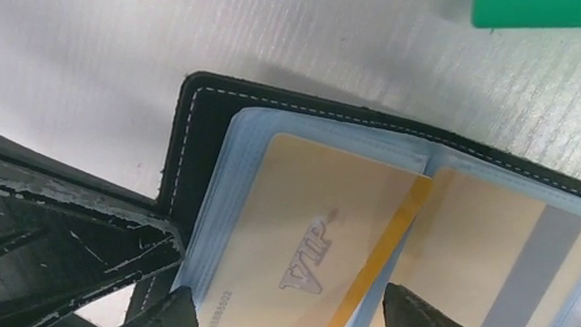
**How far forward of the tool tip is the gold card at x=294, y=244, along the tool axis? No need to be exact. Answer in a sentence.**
Along the tool axis, the gold card at x=294, y=244 sits beyond the tool tip by 12 millimetres.

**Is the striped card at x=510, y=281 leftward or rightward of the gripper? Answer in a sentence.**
To bring the tool in line with the striped card at x=510, y=281, nudge it right.

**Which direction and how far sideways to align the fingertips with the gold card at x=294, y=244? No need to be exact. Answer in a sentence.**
The side-to-side move that centers the gripper on the gold card at x=294, y=244 is 2 millimetres to the right.

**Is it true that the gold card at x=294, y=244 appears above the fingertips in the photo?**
Yes.

